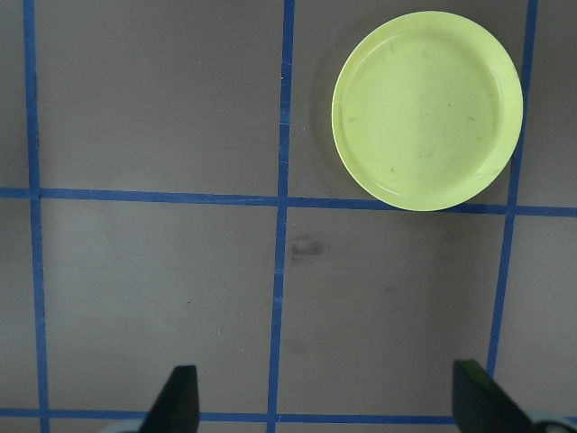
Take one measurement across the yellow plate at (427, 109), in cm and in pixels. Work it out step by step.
Physical size ≈ 18.6 cm
Edge pixels: (331, 111), (522, 111)
Apparent size = 522 - 331 = 191 px
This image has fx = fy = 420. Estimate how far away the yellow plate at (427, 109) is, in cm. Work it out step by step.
Distance = focal length · physical size / apparent size = 420 · 18.6 / 191 = 40.9 cm
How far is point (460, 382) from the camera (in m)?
0.139
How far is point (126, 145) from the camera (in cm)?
40.7
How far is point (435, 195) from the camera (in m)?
0.418
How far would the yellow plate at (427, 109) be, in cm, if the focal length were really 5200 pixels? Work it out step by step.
Distance = focal length · physical size / apparent size = 5200 · 18.6 / 191 = 506.4 cm
